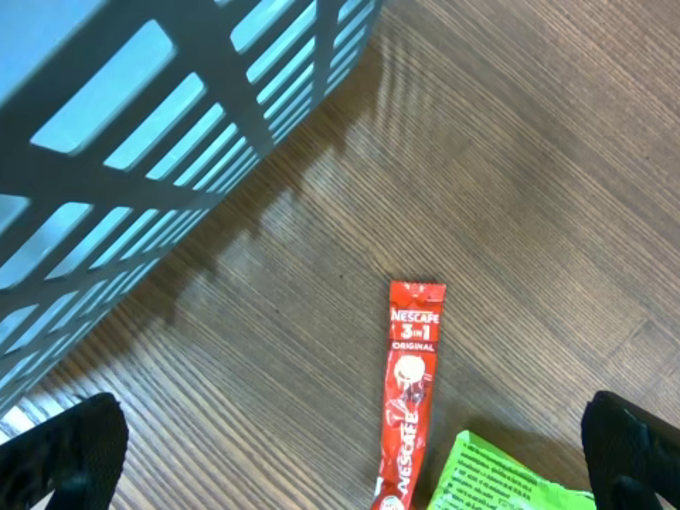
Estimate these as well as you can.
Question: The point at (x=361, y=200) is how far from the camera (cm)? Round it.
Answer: 29 cm.

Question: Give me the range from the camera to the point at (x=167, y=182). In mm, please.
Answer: 142 mm.

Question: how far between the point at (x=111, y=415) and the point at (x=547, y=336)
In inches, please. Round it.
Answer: 11 in.

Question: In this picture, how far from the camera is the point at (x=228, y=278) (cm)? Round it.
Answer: 29 cm.

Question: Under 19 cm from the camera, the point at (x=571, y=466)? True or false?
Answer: False.

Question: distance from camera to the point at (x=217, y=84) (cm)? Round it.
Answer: 11 cm.

